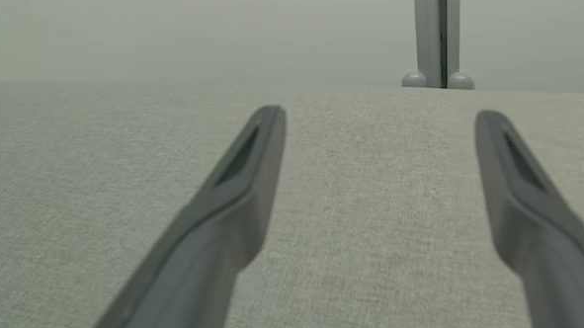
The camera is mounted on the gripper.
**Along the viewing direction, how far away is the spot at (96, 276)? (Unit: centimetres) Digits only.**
29.4

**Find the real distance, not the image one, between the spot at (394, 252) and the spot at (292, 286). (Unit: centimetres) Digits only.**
5.5

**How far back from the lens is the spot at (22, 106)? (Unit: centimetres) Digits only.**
53.5

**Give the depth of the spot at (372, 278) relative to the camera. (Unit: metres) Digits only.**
0.251

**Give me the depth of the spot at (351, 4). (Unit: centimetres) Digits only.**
68.4

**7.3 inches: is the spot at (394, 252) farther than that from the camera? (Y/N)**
Y

